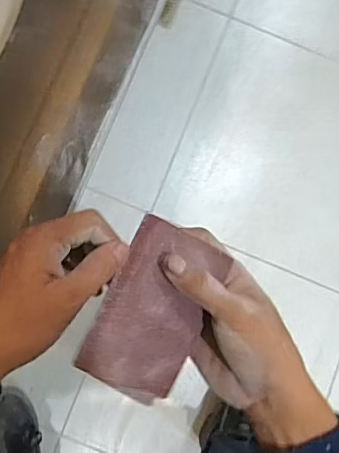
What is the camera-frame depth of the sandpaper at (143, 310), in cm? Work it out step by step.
Edges: (191, 234), (114, 389)
True span across the view ≈ 12.7 cm
Apparent span = √((191 - 114)² + (389 - 234)²) = 173 px
Focal length ≈ 470 px
Depth = focal length × true span / apparent span = 470 × 12.7 / 173 = 34.5 cm
